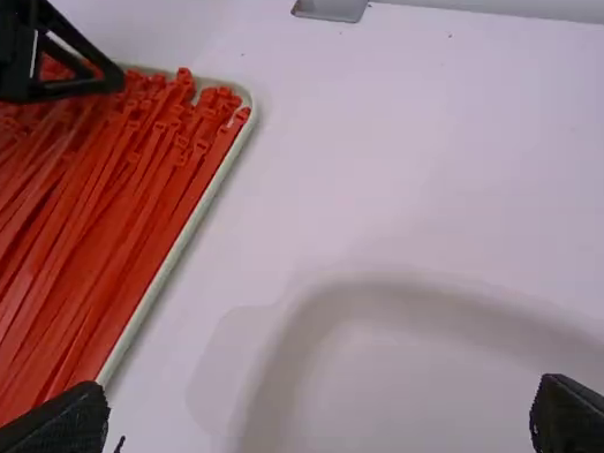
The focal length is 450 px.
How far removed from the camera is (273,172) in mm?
316

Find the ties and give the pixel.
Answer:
[53, 212]

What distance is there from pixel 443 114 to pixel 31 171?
0.975ft

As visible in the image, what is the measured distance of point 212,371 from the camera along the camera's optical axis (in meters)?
0.21

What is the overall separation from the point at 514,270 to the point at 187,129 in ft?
0.79

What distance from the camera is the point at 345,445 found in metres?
0.22

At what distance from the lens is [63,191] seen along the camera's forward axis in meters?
0.32

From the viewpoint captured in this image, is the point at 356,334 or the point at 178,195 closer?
the point at 356,334

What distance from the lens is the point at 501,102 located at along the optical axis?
12.54 inches

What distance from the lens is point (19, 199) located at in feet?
1.04

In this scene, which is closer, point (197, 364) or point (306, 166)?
point (197, 364)

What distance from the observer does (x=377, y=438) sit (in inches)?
8.51

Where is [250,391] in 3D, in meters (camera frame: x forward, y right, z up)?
(0.202, -0.023, -0.074)

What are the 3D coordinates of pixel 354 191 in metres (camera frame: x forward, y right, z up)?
(0.297, 0.035, 0.023)

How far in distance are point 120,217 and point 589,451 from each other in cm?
28.6

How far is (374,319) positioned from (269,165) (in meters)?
0.14

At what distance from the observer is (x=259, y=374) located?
20.7cm

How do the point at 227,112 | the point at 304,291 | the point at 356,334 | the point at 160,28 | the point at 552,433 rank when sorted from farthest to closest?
the point at 160,28, the point at 227,112, the point at 356,334, the point at 304,291, the point at 552,433
